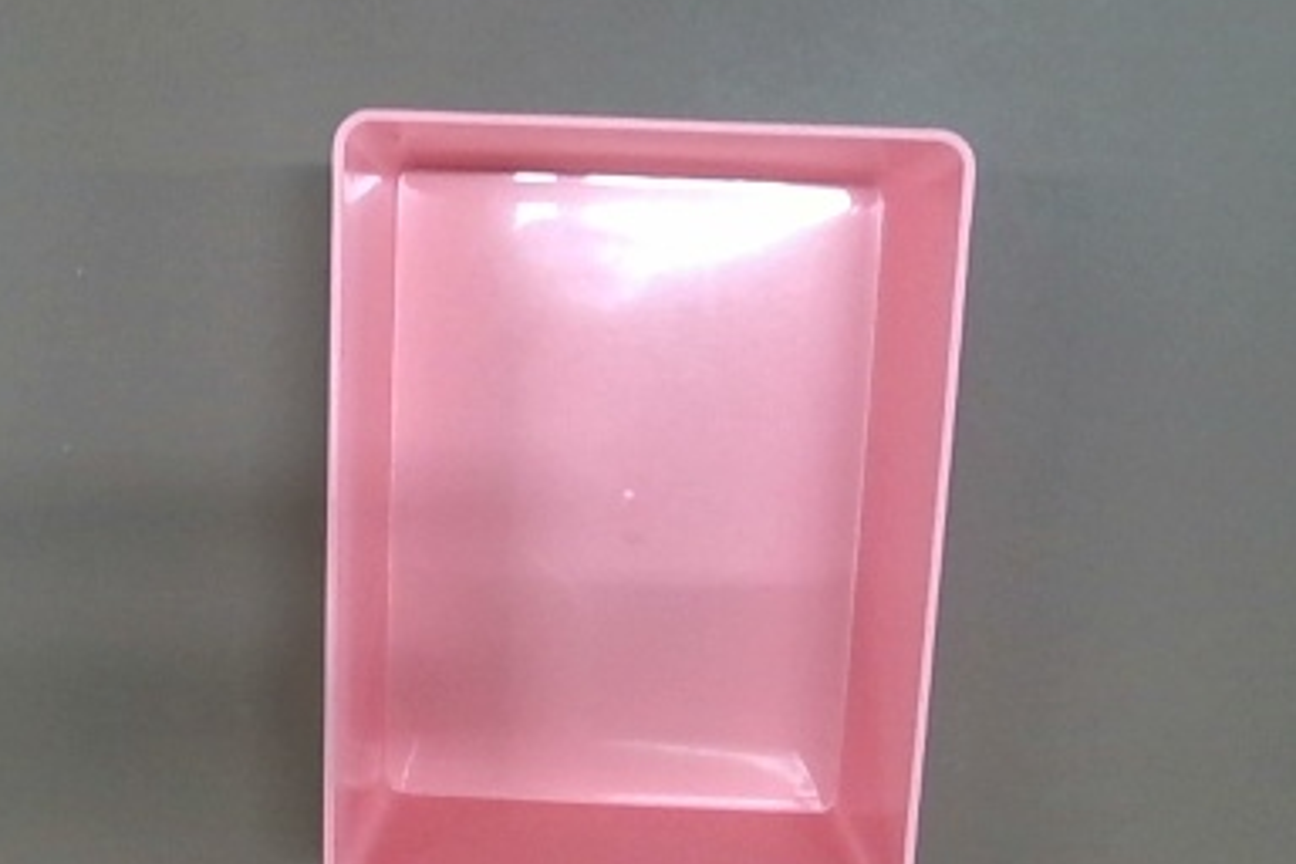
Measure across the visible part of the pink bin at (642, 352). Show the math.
Physical size: about 24.6 cm
Edges: (329, 512), (940, 533)
Apparent size = sqrt((940 - 329)^2 + (533 - 512)^2) = 611 px
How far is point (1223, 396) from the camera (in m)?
0.591
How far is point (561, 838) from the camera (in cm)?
60.0
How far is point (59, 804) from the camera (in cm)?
64.4
